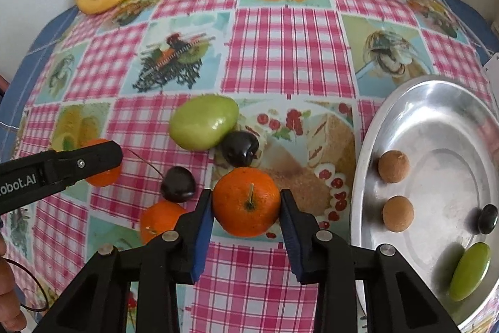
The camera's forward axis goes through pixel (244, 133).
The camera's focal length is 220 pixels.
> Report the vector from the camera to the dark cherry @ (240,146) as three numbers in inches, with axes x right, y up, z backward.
(-0.1, -0.2, -6.0)
